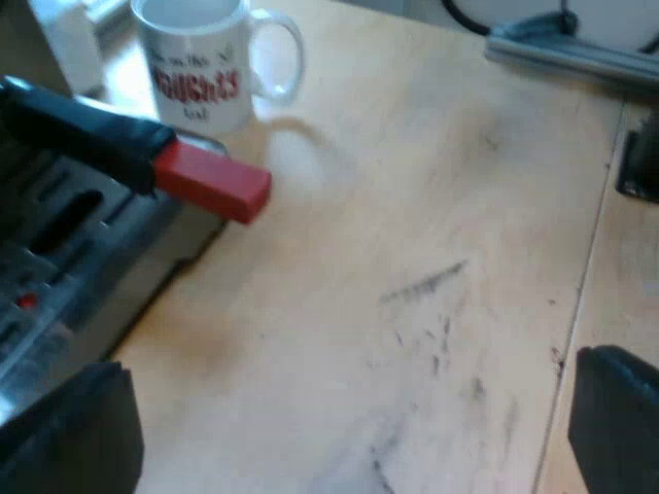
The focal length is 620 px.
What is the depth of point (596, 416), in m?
0.11
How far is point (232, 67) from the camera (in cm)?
46.5
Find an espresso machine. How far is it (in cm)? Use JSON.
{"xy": [41, 278], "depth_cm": 33.7}
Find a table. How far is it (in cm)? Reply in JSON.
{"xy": [434, 206], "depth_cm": 46.3}
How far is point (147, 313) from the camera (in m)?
0.39
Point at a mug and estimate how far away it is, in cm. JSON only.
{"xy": [201, 73], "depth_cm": 45.7}
